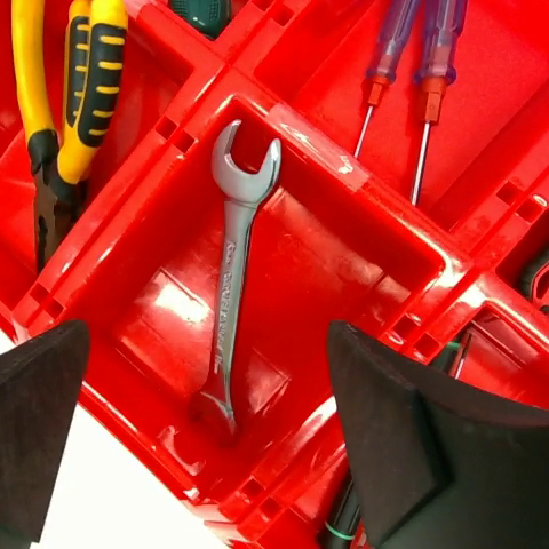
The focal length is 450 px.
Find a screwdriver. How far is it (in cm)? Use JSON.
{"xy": [396, 29], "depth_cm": 23.0}
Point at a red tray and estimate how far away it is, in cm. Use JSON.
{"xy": [342, 248], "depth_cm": 24.1}
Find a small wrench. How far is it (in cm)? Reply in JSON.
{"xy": [246, 189], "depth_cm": 18.6}
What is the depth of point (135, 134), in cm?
25.9
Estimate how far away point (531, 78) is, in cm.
22.8
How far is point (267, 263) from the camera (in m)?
0.248
